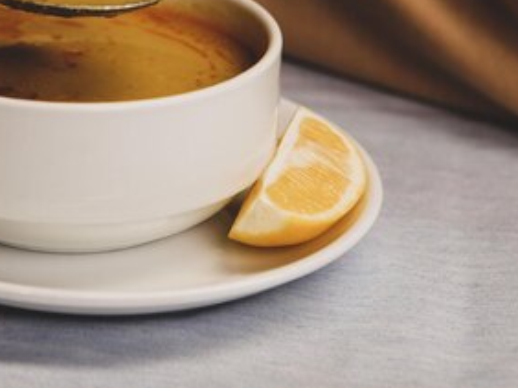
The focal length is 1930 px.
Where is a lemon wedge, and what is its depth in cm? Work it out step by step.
Position in the image: (302, 184)
Edges: (252, 243), (346, 135)
Apparent size = sqrt((346 - 252)^2 + (243 - 135)^2) = 143 px
Real size ≈ 3.9 cm
Distance = focal length * real size / apparent size = 1930 * 3.9 / 143 = 52.6 cm
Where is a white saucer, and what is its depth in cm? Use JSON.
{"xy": [61, 273], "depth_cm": 50.0}
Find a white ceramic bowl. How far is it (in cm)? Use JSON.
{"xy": [67, 142], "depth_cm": 48.3}
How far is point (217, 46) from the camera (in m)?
0.568
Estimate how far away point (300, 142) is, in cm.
54.3
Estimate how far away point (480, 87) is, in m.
0.621
